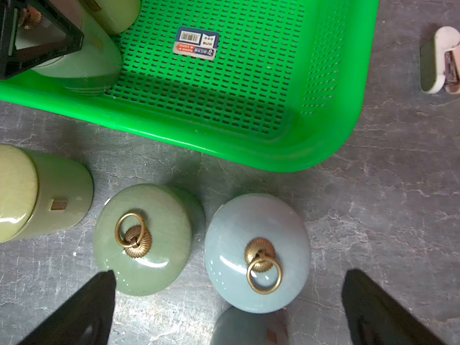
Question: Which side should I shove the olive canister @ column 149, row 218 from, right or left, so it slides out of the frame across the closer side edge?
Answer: right

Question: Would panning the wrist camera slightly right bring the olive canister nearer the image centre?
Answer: no

